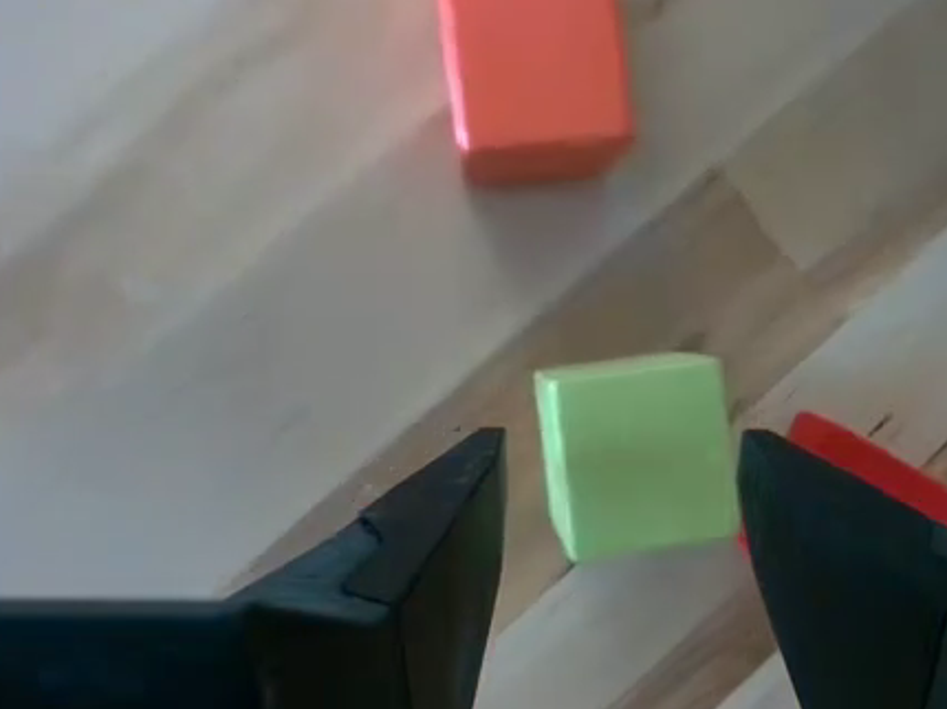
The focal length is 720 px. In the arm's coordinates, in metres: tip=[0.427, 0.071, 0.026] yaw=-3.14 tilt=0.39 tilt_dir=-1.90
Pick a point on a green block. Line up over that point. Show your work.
Green block: pixel (633, 450)
Where the gripper would land: (630, 461)
Gap right in the picture ≈ 0.001 m
Gap up in the picture ≈ 0.002 m
Picture right, in the arm's axes = (cos(yaw), sin(yaw)) = (cos(-3.14), sin(-3.14)) = (-1.000, -0.002)
Picture up, in the arm's axes = (-sin(yaw), cos(yaw)) = (0.002, -1.000)
Move = gap right × picture right + gap up × picture up = 0.001 × (-1.000, -0.002) + 0.002 × (0.002, -1.000) = (-0.001, -0.002) m
Goal = tip + move = (0.427, 0.071) + (-0.001, -0.002) = (0.426, 0.069) m
Length of the move = √((-0.001)² + (-0.002)²) = 0.002 m
Lined up already (within 0.02 m)? 0.002 < 0.02, so yes
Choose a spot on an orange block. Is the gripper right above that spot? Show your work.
Orange block: pixel (527, 49)
Where the gripper would land: (630, 461)
Gap right in the picture ≈ -0.016 m
Gap up in the picture ≈ 0.065 m
Picture right, in the arm's axes = (cos(yaw), sin(yaw)) = (cos(-3.14), sin(-3.14)) = (-1.000, -0.002)
Picture up, in the arm's axes = (-sin(yaw), cos(yaw)) = (0.002, -1.000)
Move = gap right × picture right + gap up × picture up = -0.016 × (-1.000, -0.002) + 0.065 × (0.002, -1.000) = (0.016, -0.065) m
Goal = tip + move = (0.427, 0.071) + (0.016, -0.065) = (0.443, 0.006) m
Length of the move = √(0.016² + (-0.065)²) = 0.067 m
Lined up (within 0.02 m)? 0.067 ≥ 0.02, so no
